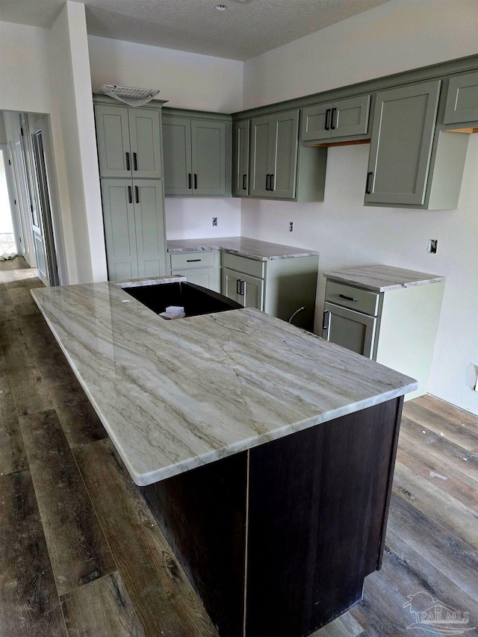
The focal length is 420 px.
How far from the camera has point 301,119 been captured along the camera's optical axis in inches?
138

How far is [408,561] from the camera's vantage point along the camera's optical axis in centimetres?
175

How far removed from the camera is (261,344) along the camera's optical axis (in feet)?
5.38

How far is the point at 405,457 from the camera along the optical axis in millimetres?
2438

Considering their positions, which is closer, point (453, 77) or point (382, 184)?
point (453, 77)

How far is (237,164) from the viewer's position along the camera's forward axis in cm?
443

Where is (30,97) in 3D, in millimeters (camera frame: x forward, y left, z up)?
(3854, 1897, 2016)

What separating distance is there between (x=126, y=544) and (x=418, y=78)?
9.77ft

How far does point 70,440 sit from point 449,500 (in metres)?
2.13

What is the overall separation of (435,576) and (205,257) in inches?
128

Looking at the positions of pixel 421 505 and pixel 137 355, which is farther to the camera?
pixel 421 505

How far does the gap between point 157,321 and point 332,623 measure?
1.33 m

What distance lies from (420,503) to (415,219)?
1940mm

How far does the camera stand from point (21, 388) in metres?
3.20

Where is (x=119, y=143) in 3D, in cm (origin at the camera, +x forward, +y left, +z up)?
(364, 103, 151)

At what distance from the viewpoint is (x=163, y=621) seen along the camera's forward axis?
150cm

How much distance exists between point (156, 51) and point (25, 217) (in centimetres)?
470

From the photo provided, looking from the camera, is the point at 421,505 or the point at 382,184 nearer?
the point at 421,505

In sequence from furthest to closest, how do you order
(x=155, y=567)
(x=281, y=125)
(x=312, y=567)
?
(x=281, y=125), (x=155, y=567), (x=312, y=567)

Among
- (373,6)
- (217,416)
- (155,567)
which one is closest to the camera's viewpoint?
(217,416)

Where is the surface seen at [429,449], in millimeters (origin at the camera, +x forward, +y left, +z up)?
(2516, -1132, -778)

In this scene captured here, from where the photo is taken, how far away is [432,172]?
2.59 meters

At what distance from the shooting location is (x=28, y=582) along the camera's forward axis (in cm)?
165
